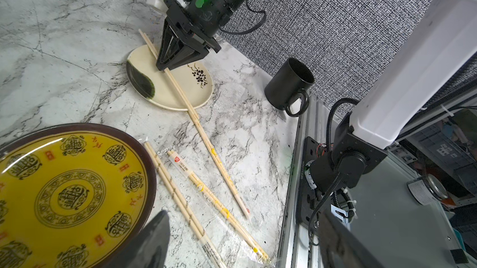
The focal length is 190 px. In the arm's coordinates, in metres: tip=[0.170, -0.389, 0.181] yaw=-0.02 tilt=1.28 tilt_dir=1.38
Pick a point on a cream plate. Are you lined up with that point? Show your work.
Cream plate: at (150, 81)
Going straight down, the gripper lands at: (163, 264)
Gap right in the picture ≈ -0.084 m
Gap up in the picture ≈ 0.223 m
Picture right, in the arm's axes = (cos(yaw), sin(yaw)) = (cos(-0.02), sin(-0.02)) = (1.000, -0.020)
Picture up, in the arm's axes = (-sin(yaw), cos(yaw)) = (0.020, 1.000)
Move = gap right × picture right + gap up × picture up = -0.084 × (1.000, -0.020) + 0.223 × (0.020, 1.000) = (-0.080, 0.225) m
Target = tip + move = (0.170, -0.389) + (-0.080, 0.225) = (0.090, -0.164) m
Length of the move = √((-0.080)² + 0.225²) = 0.239 m
Lined up (within 0.02 m)? 0.239 ≥ 0.02, so no
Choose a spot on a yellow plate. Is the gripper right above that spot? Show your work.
Yellow plate: at (58, 199)
Going straight down, the gripper lands at: (163, 264)
Gap right in the picture ≈ -0.112 m
Gap up in the picture ≈ 0.042 m
Picture right, in the arm's axes = (cos(yaw), sin(yaw)) = (cos(-0.02), sin(-0.02)) = (1.000, -0.020)
Picture up, in the arm's axes = (-sin(yaw), cos(yaw)) = (0.020, 1.000)
Move = gap right × picture right + gap up × picture up = -0.112 × (1.000, -0.020) + 0.042 × (0.020, 1.000) = (-0.111, 0.044) m
Target = tip + move = (0.170, -0.389) + (-0.111, 0.044) = (0.059, -0.345) m
Length of the move = √((-0.111)² + 0.044²) = 0.119 m
Lined up (within 0.02 m)? 0.119 ≥ 0.02, so no
